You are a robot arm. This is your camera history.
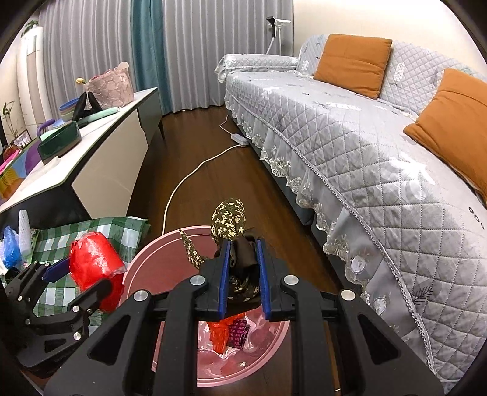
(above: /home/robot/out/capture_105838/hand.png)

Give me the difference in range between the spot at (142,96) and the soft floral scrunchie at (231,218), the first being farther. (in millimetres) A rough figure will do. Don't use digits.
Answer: six hundred eighteen millimetres
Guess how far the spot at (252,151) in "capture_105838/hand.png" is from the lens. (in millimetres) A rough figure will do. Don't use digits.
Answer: one thousand sixty-two millimetres
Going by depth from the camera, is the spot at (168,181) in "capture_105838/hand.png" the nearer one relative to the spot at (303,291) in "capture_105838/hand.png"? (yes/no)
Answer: no
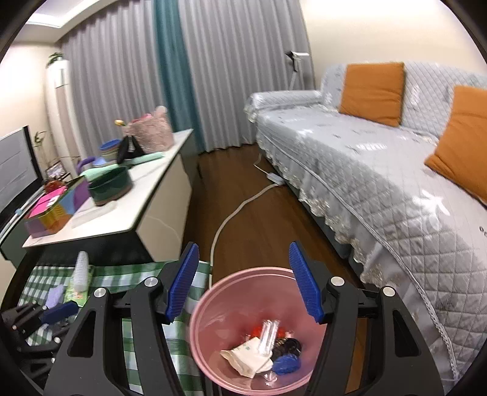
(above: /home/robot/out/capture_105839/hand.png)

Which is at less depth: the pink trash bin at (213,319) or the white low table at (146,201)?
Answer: the pink trash bin
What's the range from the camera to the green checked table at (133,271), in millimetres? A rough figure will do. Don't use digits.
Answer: three hundred thirty-four millimetres
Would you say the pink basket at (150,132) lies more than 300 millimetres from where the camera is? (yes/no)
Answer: yes
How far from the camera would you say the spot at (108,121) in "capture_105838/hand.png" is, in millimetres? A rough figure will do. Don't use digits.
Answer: four hundred forty-five millimetres
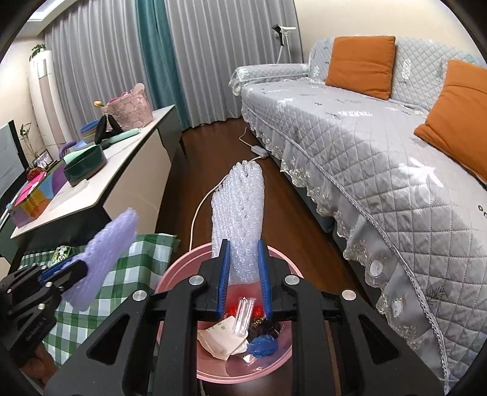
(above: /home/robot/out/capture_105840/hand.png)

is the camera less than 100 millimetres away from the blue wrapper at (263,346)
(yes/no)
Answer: no
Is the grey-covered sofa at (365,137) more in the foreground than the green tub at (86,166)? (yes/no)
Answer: yes
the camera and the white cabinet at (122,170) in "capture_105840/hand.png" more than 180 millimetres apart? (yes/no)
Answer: yes
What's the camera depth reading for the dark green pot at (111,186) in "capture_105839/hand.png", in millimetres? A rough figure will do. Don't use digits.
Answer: four hundred four millimetres
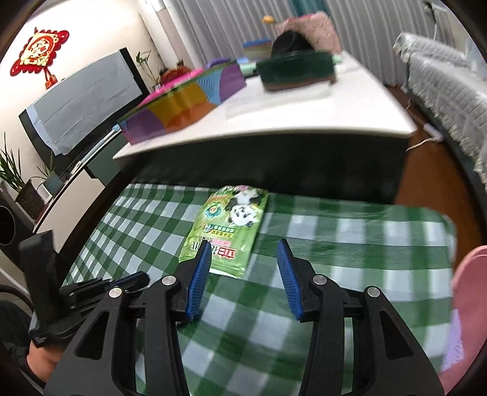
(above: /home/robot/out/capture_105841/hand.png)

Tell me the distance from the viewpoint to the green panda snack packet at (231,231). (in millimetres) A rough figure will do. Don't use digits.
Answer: two hundred twenty-three millimetres
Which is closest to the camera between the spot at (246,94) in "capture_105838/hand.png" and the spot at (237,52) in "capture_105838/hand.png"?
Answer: the spot at (246,94) in "capture_105838/hand.png"
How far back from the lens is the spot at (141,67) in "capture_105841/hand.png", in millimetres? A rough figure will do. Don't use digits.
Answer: one thousand two hundred forty-six millimetres
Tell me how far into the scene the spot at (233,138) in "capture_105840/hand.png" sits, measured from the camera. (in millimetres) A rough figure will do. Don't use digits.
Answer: one thousand five hundred twenty-one millimetres
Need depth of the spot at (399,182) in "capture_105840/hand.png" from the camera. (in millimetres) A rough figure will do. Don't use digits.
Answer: two hundred twenty-six millimetres
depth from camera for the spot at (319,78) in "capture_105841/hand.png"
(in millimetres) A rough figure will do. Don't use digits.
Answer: two hundred thirty-one millimetres
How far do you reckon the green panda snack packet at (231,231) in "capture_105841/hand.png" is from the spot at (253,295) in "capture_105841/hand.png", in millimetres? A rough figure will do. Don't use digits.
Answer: eighty-three millimetres
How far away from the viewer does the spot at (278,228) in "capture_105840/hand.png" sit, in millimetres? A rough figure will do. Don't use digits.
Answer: seven hundred four millimetres
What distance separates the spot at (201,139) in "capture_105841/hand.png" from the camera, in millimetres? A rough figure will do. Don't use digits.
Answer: two hundred thirty millimetres
